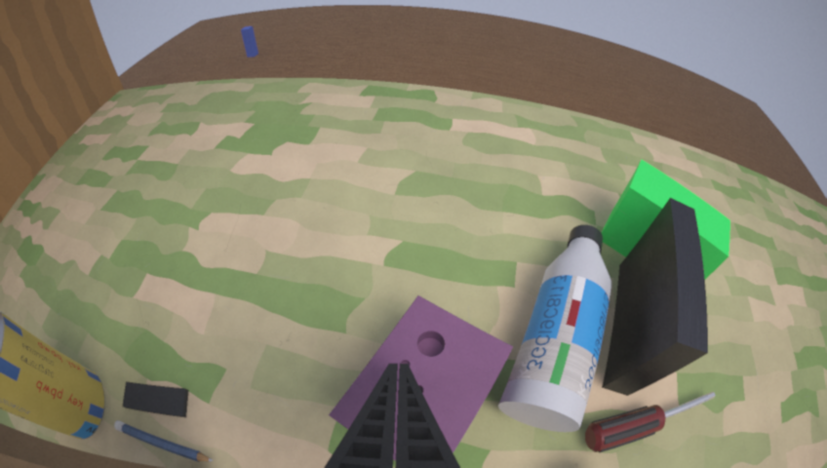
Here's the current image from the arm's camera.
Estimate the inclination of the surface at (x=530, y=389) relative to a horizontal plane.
39 degrees
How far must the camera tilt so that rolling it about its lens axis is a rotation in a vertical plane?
52 degrees
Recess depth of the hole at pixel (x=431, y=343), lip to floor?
12 mm
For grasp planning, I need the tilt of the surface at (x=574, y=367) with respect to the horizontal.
9 degrees
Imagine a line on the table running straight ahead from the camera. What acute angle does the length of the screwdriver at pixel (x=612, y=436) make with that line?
86 degrees
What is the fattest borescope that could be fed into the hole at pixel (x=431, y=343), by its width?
16 mm
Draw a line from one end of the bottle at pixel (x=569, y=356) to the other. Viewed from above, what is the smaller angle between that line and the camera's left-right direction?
63 degrees
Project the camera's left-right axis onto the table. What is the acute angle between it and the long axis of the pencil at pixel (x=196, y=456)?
1 degree
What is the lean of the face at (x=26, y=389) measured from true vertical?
0 degrees
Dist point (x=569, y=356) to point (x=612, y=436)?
72 mm
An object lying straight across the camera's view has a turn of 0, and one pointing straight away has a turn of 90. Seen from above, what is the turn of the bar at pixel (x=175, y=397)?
7 degrees
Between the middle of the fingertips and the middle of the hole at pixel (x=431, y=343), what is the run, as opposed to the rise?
31 mm
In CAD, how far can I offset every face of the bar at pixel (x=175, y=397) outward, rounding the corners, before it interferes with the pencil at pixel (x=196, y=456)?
13 mm
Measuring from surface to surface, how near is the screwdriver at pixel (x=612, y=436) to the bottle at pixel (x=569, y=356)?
17 mm
